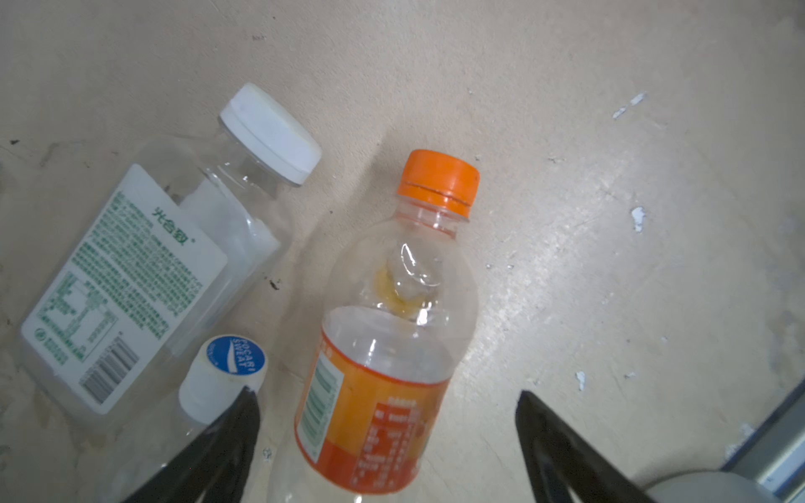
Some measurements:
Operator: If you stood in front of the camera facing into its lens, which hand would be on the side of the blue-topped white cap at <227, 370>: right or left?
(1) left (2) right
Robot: 2
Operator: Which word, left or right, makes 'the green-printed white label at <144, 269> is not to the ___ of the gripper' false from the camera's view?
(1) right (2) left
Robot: 2
